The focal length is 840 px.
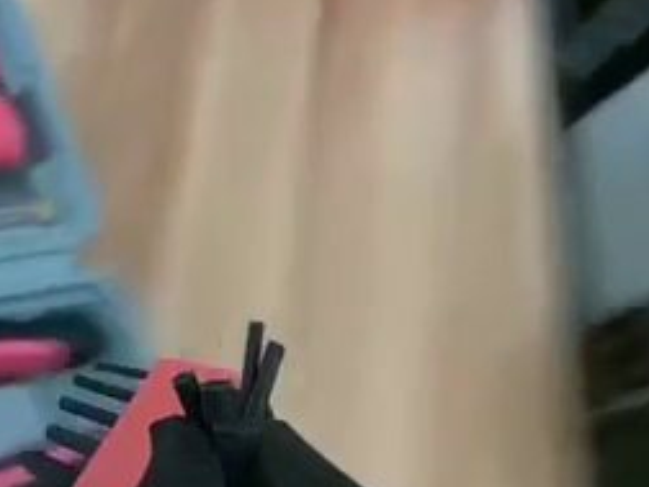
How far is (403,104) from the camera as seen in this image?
0.41 meters

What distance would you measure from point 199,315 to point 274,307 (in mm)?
32

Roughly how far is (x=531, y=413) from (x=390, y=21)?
20.3 cm

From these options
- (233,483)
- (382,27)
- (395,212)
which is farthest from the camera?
(382,27)

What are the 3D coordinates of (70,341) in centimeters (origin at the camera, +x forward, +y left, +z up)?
(23.9, 7.5, -2.9)

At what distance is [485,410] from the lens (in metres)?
0.35

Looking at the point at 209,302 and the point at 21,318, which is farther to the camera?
the point at 209,302

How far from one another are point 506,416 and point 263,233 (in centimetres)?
12.4

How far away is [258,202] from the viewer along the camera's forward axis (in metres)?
0.33

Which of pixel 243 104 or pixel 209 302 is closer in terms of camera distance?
pixel 209 302

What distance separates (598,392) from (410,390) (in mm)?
89

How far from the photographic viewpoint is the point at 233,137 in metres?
0.34

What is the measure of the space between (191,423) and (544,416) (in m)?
0.29

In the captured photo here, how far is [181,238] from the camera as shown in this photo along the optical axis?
0.999ft

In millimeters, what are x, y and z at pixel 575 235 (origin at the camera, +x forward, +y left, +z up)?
(438, -117, 2)

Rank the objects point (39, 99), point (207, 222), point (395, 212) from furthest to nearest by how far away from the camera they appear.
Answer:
1. point (395, 212)
2. point (207, 222)
3. point (39, 99)

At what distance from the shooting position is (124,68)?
328 mm

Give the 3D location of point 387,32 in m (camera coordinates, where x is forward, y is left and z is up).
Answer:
(0.435, -0.028, 0.102)

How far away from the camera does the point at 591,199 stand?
46.3cm

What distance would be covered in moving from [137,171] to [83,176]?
4.4cm

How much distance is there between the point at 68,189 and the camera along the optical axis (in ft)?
0.85

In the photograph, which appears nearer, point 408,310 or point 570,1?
point 408,310

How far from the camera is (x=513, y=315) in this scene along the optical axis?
1.267 ft
